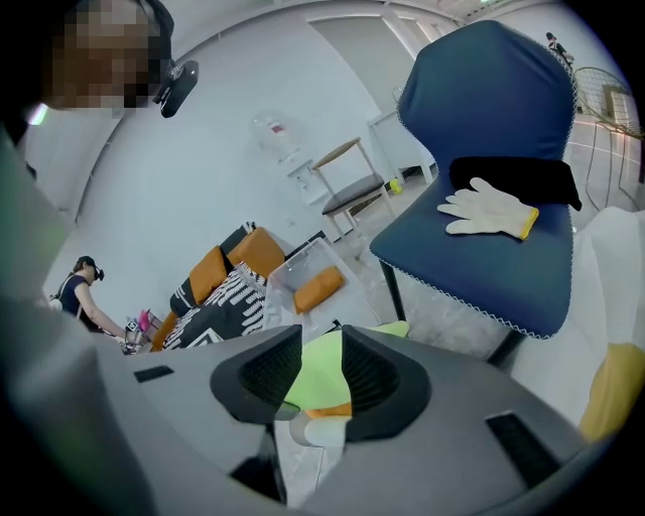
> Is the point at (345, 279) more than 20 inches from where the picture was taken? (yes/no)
yes
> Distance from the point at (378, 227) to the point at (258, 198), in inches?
~44.0 inches
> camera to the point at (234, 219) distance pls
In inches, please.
~53.3 inches
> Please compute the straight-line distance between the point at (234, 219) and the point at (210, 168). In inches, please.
~21.2 inches
